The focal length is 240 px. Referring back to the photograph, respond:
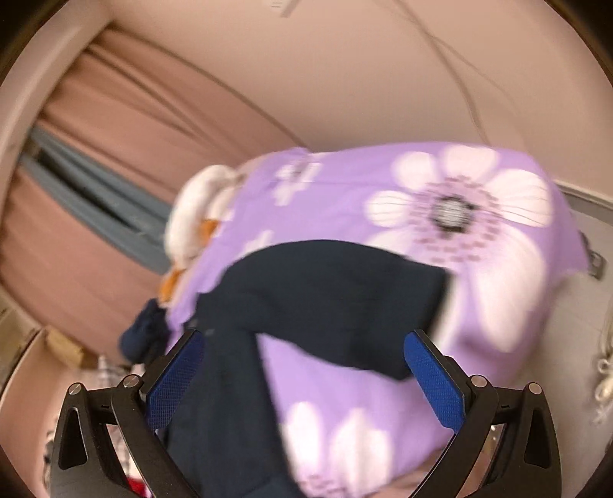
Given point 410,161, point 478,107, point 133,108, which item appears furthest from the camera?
point 133,108

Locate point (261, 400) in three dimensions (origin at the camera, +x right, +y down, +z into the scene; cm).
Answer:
(-5.2, 16.7, 24.7)

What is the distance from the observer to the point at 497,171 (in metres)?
0.162

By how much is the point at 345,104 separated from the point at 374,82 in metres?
0.240

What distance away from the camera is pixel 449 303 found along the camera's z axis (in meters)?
0.157

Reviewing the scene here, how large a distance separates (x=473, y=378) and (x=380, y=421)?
0.121m

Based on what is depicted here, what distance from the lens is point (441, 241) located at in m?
0.188

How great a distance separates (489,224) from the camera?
155 mm

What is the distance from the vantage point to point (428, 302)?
150mm

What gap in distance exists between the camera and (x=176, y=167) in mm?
1257

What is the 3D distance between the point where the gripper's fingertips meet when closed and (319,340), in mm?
106

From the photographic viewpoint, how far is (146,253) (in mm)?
1330

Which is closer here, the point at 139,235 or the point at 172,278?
the point at 172,278

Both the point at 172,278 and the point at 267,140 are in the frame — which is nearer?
the point at 172,278

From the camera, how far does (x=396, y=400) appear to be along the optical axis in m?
0.150

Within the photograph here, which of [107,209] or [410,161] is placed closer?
[410,161]

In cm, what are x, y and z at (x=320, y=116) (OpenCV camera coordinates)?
(8.1, -75.6, 104.5)

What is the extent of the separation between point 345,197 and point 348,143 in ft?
3.308

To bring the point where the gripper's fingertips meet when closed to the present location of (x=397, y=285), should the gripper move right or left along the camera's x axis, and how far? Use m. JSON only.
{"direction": "right", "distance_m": 0.073}

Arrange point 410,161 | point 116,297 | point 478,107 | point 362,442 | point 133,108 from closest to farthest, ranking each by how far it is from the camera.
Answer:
point 362,442 < point 410,161 < point 478,107 < point 133,108 < point 116,297

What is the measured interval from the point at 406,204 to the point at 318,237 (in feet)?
0.478

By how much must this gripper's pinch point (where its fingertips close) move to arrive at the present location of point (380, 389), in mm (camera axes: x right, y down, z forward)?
(61, 67, 36)

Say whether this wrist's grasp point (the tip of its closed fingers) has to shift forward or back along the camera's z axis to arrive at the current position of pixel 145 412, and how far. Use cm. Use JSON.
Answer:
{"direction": "back", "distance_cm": 7.6}

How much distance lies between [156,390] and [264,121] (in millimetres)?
1681

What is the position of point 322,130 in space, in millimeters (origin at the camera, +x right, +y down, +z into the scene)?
(97, -761, 1204)

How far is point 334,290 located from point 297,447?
172 millimetres

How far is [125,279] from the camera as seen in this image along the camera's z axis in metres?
1.301
